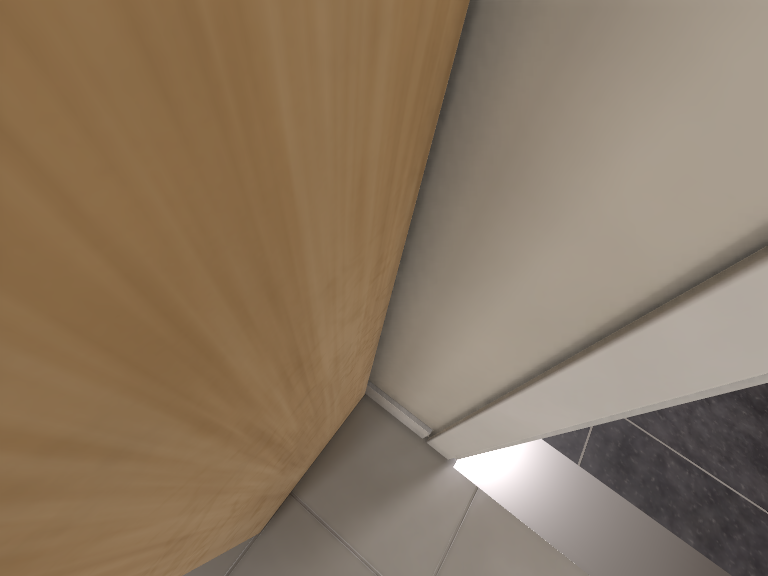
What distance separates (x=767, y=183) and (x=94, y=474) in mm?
316

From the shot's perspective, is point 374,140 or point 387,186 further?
point 387,186

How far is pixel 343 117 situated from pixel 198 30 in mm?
65

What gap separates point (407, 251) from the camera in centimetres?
35.4

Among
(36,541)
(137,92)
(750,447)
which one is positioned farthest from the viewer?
(750,447)

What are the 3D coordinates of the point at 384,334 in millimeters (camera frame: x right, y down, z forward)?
(1, 76, 543)

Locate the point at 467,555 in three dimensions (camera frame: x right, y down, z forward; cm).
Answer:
(17.4, 55.9, 69.6)

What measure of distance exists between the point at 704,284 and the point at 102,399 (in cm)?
29.5

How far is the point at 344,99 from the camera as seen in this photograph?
0.13m

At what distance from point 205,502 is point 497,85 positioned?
366 millimetres

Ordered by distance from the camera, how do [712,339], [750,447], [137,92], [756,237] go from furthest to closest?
[750,447] > [712,339] > [756,237] > [137,92]

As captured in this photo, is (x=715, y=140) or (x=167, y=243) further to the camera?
(x=715, y=140)

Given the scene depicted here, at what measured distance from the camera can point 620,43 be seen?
15.2 centimetres

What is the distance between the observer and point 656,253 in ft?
0.67

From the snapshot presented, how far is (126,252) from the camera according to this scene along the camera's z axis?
89 mm

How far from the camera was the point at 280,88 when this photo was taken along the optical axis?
10.0 cm

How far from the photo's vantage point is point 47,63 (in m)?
0.06

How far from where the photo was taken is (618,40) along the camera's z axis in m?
0.15

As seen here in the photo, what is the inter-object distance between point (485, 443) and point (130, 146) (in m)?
0.61

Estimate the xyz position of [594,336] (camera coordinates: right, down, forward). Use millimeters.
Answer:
(176, 40, 278)

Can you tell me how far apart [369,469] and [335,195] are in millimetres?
750

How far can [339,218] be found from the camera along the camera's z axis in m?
0.18

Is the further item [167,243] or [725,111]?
[725,111]
